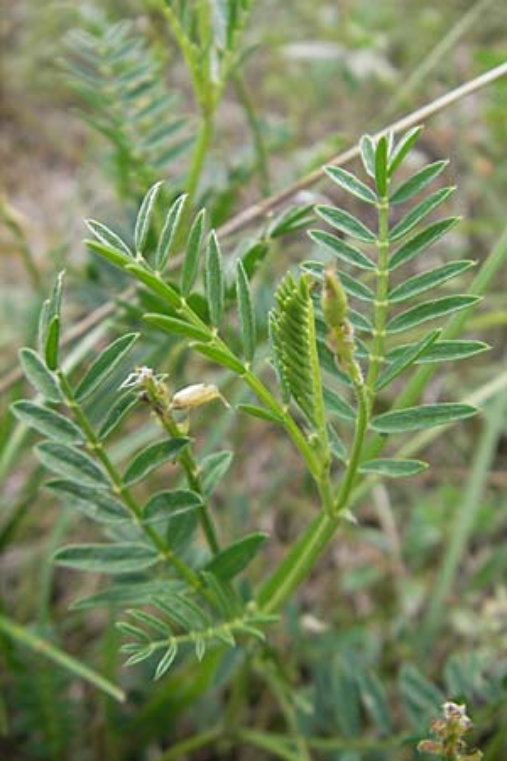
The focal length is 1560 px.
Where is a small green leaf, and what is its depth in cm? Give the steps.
Position in the image: (421, 416)
Edges: (372, 425), (475, 408)
Size in the image = √((475 - 372)² + (425 - 408)²) = 104 px
True size ≈ 1.9 cm
Depth = focal length × true size / size in the image = 1560 × 1.9 / 104 = 28.5 cm
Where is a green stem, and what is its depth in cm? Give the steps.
Position in the image: (122, 487)
Edges: (56, 372), (195, 589)
Size in the image = √((195 - 56)² + (589 - 372)²) = 258 px
True size ≈ 4.9 cm
Depth = focal length × true size / size in the image = 1560 × 4.9 / 258 = 29.6 cm
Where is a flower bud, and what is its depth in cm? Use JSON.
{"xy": [333, 300], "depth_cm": 25.1}
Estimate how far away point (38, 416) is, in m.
0.294
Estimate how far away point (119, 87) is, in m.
0.392
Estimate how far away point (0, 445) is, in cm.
38.8
